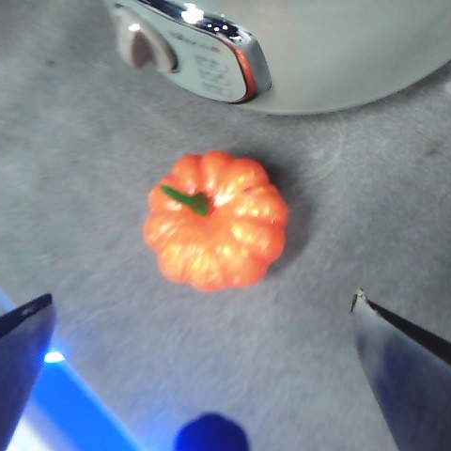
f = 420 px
1. Compute the up-down displacement of the sage-green pot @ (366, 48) from the gripper's pointing axis in the gripper's frame.
77mm up
2. How far do I shift left or right to line up with the sage-green pot?
71mm to the right
3. Estimate the distance between the camera and the sage-green pot.
187mm
